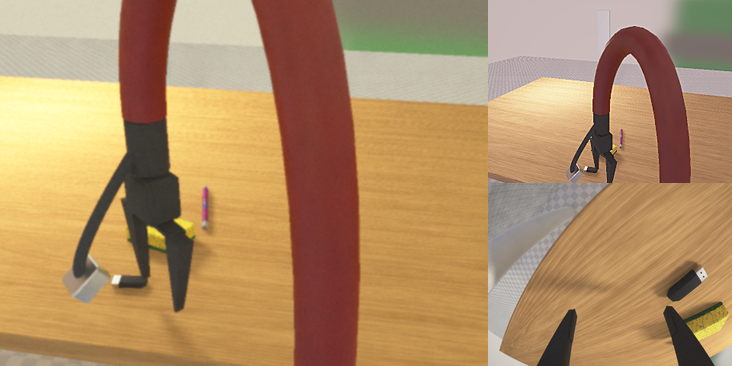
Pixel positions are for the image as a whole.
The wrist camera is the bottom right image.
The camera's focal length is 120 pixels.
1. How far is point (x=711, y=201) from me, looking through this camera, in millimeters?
Approx. 65 mm
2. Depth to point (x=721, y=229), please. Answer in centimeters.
Approx. 7.8 cm
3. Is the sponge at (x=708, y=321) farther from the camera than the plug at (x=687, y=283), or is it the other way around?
The sponge
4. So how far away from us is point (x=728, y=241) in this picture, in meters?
Approx. 0.083 m
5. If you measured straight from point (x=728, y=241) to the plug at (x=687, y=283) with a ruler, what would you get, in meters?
Approx. 0.068 m
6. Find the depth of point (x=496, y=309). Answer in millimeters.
Approx. 1387 mm
